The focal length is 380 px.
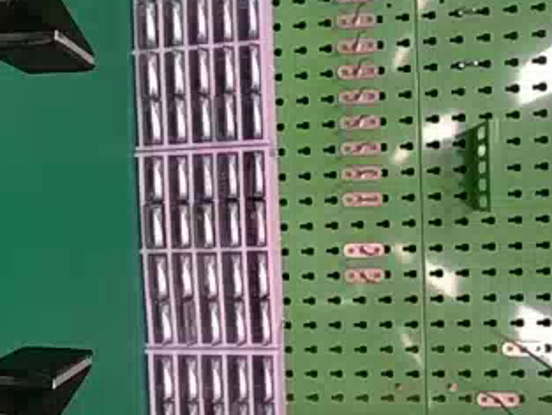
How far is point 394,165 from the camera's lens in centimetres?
74.1

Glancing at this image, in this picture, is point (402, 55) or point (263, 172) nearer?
point (263, 172)

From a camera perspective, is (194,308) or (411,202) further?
(411,202)

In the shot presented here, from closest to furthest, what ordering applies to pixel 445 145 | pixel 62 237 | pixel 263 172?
pixel 62 237 → pixel 263 172 → pixel 445 145

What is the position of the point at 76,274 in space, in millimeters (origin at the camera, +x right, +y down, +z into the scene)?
(-247, 84, 471)

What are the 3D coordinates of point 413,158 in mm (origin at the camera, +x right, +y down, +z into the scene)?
(267, -96, 737)

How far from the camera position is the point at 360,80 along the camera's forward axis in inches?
29.31

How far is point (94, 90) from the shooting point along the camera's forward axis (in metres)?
0.53

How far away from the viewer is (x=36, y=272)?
0.40m

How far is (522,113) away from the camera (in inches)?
28.11

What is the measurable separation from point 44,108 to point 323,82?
497 mm

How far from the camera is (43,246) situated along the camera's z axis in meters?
0.41

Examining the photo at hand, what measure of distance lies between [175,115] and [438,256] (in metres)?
0.55

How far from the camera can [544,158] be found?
2.335 ft

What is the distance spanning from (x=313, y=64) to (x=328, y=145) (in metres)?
0.16

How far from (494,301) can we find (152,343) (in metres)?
0.64

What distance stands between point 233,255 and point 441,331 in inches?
17.36

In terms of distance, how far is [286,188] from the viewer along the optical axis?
76.5 cm

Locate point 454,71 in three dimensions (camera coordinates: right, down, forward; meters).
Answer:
(0.341, -0.260, 0.726)

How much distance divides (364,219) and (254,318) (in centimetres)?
29.0

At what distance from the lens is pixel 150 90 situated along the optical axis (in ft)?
2.05

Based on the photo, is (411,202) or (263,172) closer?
(263,172)

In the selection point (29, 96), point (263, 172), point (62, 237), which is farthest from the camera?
point (263, 172)
